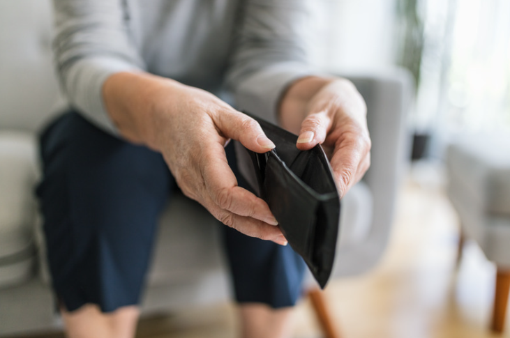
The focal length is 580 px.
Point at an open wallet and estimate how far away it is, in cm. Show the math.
Position in the image: (297, 195)
Opposite edges: (245, 113), (332, 267)
Apparent size = sqrt((332 - 245)^2 + (267 - 113)^2) = 177 px
True size ≈ 12.6 cm
Depth = focal length * true size / apparent size = 580 * 12.6 / 177 = 41.3 cm
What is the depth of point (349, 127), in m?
0.511
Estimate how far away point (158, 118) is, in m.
0.520
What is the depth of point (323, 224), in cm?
39.1
